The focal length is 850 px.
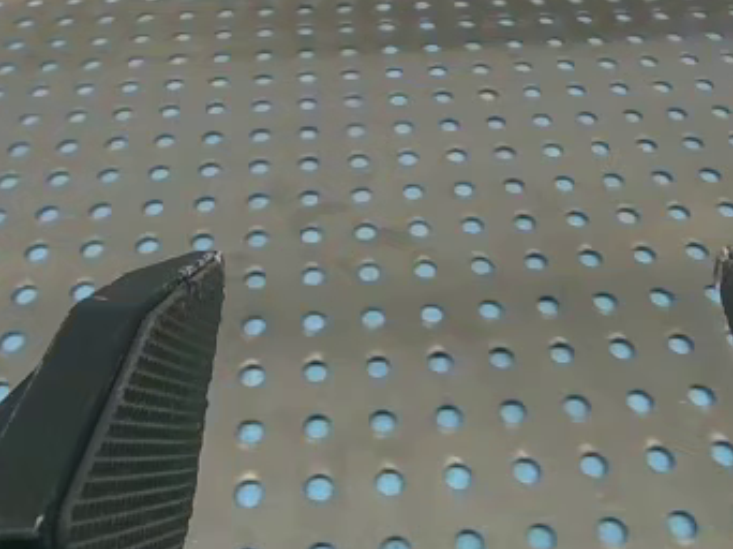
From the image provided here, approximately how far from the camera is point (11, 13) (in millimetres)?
333

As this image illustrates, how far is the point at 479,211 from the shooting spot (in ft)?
0.875

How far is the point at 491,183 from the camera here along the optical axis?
0.275 metres

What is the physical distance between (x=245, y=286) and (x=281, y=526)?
0.235 ft

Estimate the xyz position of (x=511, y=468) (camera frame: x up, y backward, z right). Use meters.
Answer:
(-0.047, -0.211, 0.035)

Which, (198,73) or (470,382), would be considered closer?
(470,382)

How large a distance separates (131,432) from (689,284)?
209 mm

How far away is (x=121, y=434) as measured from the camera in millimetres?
71

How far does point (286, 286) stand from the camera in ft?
0.809

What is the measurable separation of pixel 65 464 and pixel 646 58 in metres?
0.304

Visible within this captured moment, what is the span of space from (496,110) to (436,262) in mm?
75

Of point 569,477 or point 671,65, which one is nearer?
point 569,477

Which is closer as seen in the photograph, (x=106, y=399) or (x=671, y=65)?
(x=106, y=399)

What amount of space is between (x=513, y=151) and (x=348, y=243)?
2.75 inches

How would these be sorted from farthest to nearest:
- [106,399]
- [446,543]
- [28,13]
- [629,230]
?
1. [28,13]
2. [629,230]
3. [446,543]
4. [106,399]

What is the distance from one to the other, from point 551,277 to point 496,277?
1.6cm

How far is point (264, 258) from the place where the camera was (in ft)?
0.831

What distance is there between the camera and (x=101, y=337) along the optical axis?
0.251 feet

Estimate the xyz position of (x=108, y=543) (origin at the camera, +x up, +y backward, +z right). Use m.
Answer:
(-0.021, -0.069, -0.020)

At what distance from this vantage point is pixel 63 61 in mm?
313

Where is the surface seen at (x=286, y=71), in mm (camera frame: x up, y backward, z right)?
(75, -309, -30)

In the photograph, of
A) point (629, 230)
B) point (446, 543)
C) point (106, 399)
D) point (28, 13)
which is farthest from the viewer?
point (28, 13)

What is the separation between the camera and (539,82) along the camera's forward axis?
1.011 feet
